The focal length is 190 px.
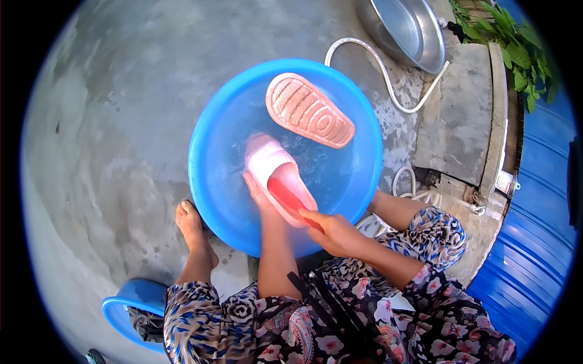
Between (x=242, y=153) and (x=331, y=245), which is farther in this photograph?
(x=242, y=153)

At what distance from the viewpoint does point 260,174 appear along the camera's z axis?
0.395 meters

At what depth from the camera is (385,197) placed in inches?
19.98

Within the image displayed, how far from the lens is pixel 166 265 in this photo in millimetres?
507

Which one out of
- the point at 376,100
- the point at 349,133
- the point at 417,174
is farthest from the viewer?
the point at 417,174

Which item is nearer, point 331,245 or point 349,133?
point 331,245

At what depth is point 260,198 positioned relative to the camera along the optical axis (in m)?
0.420

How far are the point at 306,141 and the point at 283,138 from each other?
0.187 feet

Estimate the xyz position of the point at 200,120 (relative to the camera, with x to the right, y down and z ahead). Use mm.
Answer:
(-169, -111, 274)

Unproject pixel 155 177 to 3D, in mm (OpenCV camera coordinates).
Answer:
(-424, -19, 428)

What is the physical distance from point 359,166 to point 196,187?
415 millimetres

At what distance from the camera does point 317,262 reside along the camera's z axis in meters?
0.531

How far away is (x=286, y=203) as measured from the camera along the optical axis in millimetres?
390

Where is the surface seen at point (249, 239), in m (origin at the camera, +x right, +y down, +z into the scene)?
(-0.118, 0.132, 0.415)

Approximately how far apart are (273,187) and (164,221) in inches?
15.78

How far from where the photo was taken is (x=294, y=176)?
43.3 centimetres

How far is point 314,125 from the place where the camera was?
0.391 meters

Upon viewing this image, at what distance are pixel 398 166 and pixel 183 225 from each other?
89.2cm

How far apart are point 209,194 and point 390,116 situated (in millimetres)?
718

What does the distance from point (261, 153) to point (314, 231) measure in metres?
0.202

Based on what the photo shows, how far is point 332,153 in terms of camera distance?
0.475 meters

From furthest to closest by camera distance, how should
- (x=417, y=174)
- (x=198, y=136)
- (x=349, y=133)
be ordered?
1. (x=417, y=174)
2. (x=349, y=133)
3. (x=198, y=136)

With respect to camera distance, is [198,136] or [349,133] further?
[349,133]
